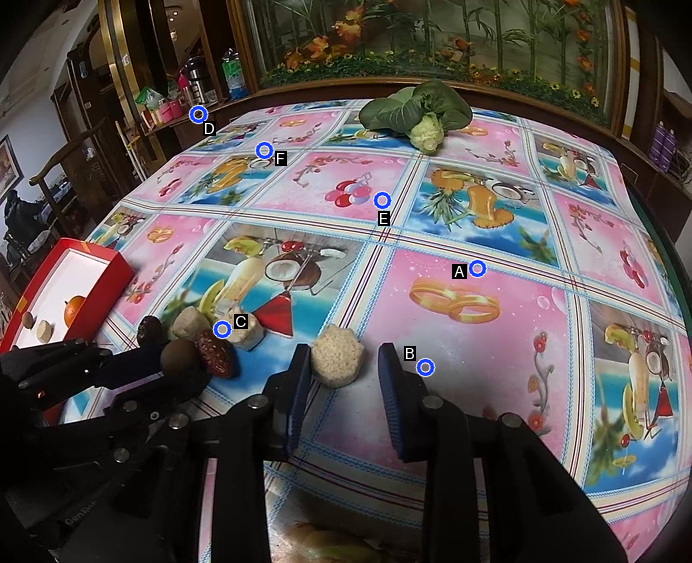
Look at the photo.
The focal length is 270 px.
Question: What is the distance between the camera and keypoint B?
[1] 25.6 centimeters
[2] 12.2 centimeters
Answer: [2] 12.2 centimeters

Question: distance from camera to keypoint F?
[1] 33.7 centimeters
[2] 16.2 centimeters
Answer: [1] 33.7 centimeters

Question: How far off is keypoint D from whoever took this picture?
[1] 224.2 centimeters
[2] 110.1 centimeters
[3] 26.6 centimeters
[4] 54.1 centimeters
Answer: [2] 110.1 centimeters

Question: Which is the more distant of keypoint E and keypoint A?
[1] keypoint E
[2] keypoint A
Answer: [1] keypoint E

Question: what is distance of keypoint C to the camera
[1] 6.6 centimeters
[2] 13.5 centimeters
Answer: [2] 13.5 centimeters

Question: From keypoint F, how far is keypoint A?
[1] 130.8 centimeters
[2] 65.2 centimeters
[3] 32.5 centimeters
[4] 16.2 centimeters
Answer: [3] 32.5 centimeters

